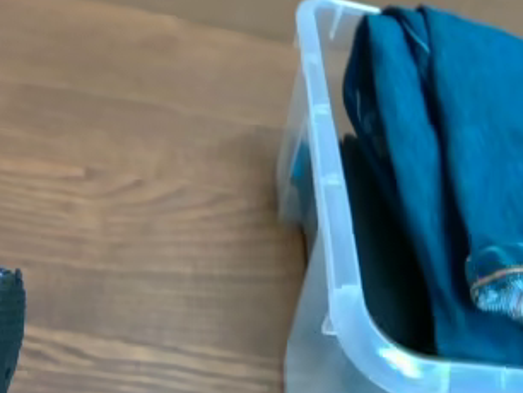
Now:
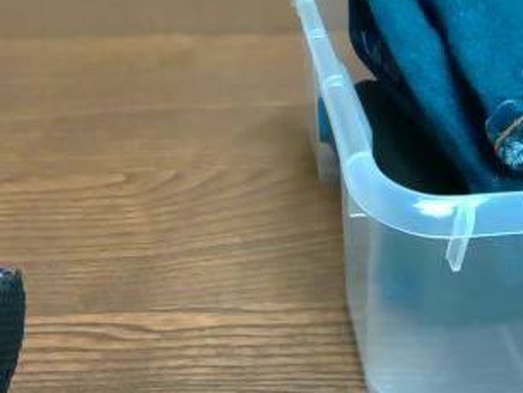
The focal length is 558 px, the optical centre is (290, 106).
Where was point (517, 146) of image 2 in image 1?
[491, 294]
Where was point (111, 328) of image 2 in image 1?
[48, 346]
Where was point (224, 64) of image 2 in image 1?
[205, 61]
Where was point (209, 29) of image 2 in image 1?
[196, 16]
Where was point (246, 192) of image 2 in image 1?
[205, 217]
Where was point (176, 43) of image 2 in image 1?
[160, 24]
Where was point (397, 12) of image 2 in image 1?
[401, 101]
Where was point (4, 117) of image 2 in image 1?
out of view
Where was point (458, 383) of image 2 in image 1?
out of view
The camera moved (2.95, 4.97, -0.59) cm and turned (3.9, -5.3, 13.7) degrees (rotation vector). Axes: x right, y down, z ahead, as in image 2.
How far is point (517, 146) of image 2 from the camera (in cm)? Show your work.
Match in image 1: (491, 294)
Lens distortion: small
Corrected for the turn = (491, 294) rotated by (-3.9, 5.3, -13.7) degrees = (604, 283)
Parallax in y = 283 − 146 = 137 px
Pixels from centre = 283 − 106 = 177 px
Depth = (focal length × move down − pixels from centre × move ahead) ÷ parallax = (558 × 4.97 − 177 × (-0.59)) ÷ 137 = (2773.26 − (-104.43)) ÷ 137 = 2877.69 ÷ 137 = 21.0 cm
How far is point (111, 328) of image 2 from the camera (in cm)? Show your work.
Match in image 1: (48, 346)
Lens distortion: small
Corrected for the turn = (48, 346) rotated by (-3.9, 5.3, -13.7) degrees = (167, 429)
Parallax in y = 429 − 328 = 101 px
Pixels from centre = 429 − 106 = 323 px
Depth = (focal length × move down − pixels from centre × move ahead) ÷ parallax = (558 × 4.97 − 323 × (-0.59)) ÷ 101 = (2773.26 − (-190.57)) ÷ 101 = 2963.83 ÷ 101 = 29.3 cm
